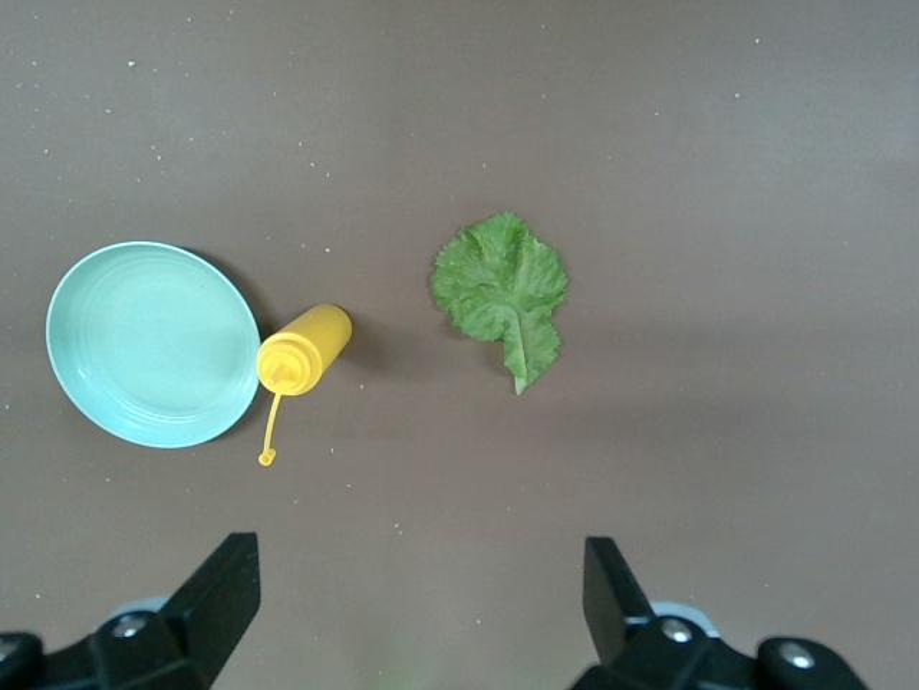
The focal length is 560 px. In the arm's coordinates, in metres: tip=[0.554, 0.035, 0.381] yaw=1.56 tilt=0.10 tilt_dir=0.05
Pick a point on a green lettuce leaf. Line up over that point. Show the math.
Green lettuce leaf: at (498, 281)
Where the gripper would land: (445, 323)
Offset right in the picture: about 0.051 m
Offset up in the picture: about 0.042 m
Picture right, in the arm's axes = (cos(yaw), sin(yaw)) = (cos(1.56), sin(1.56)) = (0.011, 1.000)
Picture up, in the arm's axes = (-sin(yaw), cos(yaw)) = (-1.000, 0.011)
Move = offset right * picture right + offset up * picture up = 0.051 * (0.011, 1.000) + 0.042 * (-1.000, 0.011) = (-0.041, 0.051) m
Goal = tip + move = (0.554, 0.035) + (-0.041, 0.051) = (0.513, 0.086) m
Distance to move = sqrt((-0.041)^2 + 0.051^2) = 0.065 m
Already lined up (within 0.02 m)? 0.065 >= 0.02, so no
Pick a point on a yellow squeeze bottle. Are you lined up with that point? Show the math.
Yellow squeeze bottle: at (295, 355)
Where the gripper would land: (445, 323)
Offset right in the picture: about -0.103 m
Offset up in the picture: about 0.006 m (measured in the arm's xy plane; from this camera angle, the point appears below the landing spot)
Picture right, in the arm's axes = (cos(yaw), sin(yaw)) = (cos(1.56), sin(1.56)) = (0.011, 1.000)
Picture up, in the arm's axes = (-sin(yaw), cos(yaw)) = (-1.000, 0.011)
Move = offset right * picture right + offset up * picture up = -0.103 * (0.011, 1.000) + 0.006 * (-1.000, 0.011) = (-0.007, -0.103) m
Goal = tip + move = (0.554, 0.035) + (-0.007, -0.103) = (0.547, -0.068) m
Distance to move = sqrt((-0.007)^2 + (-0.103)^2) = 0.103 m
Lined up (within 0.02 m)? 0.103 >= 0.02, so no
